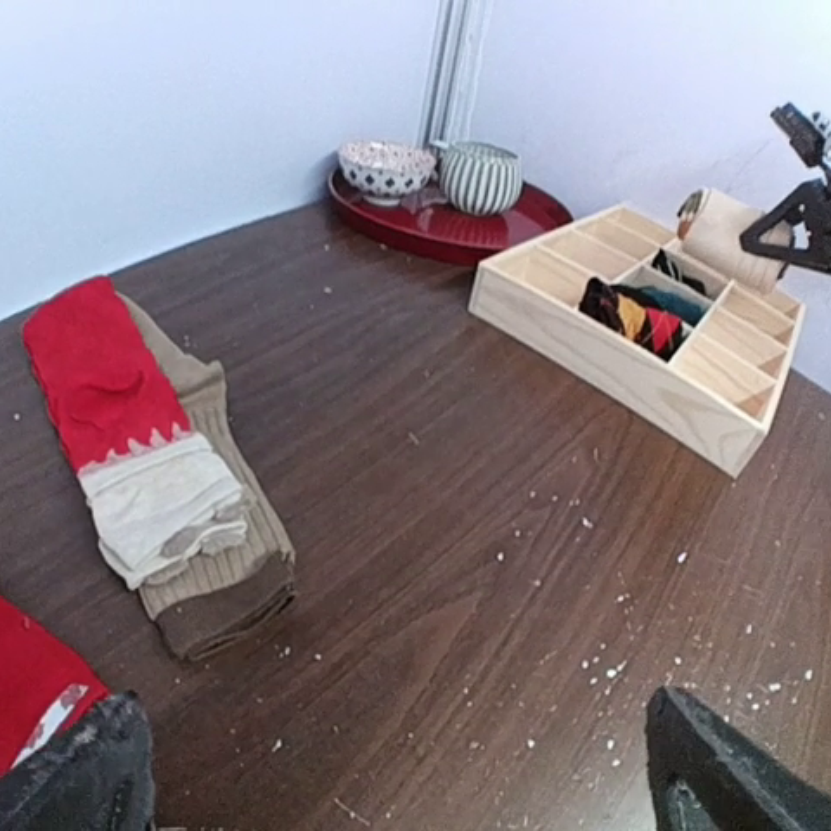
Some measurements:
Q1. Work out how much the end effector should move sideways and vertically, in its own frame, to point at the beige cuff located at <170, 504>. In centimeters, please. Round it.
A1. 12 cm to the left; 7 cm down.

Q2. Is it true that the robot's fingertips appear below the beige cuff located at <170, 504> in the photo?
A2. Yes.

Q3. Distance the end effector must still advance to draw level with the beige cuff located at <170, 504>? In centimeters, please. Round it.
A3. 18 cm.

